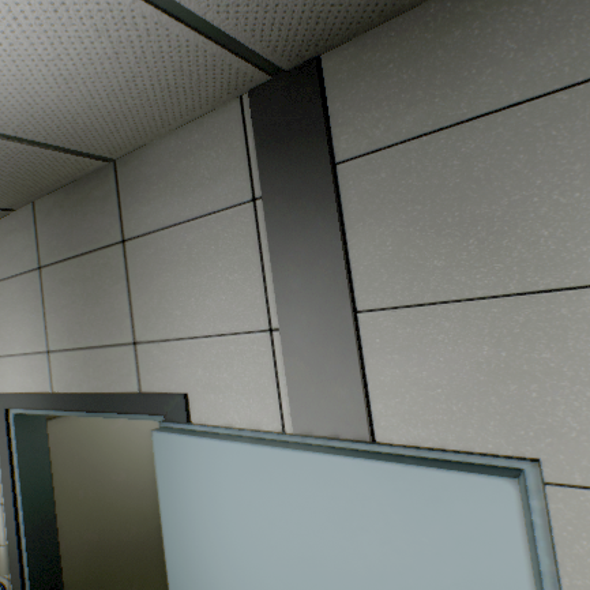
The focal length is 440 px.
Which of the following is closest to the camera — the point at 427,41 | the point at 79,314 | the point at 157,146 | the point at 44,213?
the point at 427,41

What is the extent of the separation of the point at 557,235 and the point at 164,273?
1492 millimetres

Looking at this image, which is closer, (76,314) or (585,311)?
(585,311)

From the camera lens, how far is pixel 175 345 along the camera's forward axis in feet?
6.25

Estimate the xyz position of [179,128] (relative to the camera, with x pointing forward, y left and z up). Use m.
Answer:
(1.82, 0.49, 0.71)

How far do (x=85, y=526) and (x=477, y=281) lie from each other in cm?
332

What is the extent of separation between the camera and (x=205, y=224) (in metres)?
1.76

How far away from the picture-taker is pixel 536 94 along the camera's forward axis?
109cm

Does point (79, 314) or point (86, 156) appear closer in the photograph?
point (86, 156)

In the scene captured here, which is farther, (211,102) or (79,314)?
(79,314)

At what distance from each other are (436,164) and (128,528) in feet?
11.7

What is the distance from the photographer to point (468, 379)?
122 cm

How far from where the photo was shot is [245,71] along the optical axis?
56.5 inches

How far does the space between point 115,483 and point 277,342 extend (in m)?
2.60

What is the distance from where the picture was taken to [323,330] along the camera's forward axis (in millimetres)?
1443

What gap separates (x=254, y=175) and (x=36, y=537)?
2.79 meters

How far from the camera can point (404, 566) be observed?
1.15 m

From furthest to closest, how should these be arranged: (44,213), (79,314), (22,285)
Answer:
(22,285), (44,213), (79,314)

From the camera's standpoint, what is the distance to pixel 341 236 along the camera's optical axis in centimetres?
139

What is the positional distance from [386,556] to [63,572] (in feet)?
9.44

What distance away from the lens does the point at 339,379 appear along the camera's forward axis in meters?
1.42

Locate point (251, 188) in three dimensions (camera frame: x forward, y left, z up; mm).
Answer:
(1619, 162, 400)

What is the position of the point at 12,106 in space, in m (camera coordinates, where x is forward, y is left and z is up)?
(1.46, 0.96, 0.64)
